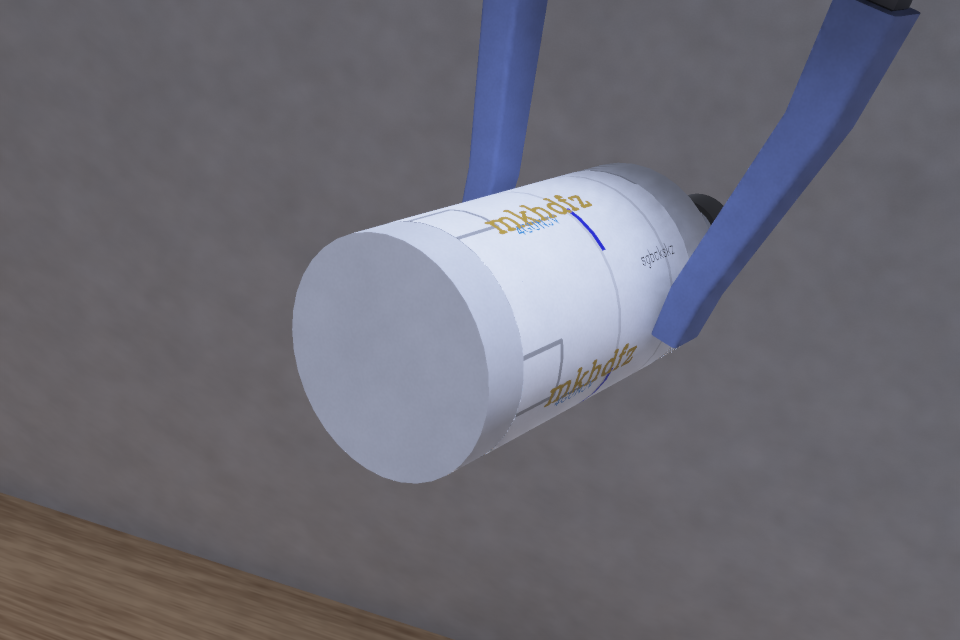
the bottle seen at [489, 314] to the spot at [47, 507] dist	139.5 cm
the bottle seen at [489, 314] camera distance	29.7 cm
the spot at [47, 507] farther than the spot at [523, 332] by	124.3 cm
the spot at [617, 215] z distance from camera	35.7 cm
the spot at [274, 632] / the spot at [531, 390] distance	113.5 cm
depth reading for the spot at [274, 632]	136.6 cm
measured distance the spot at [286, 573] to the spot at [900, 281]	90.9 cm
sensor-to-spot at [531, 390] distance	31.2 cm
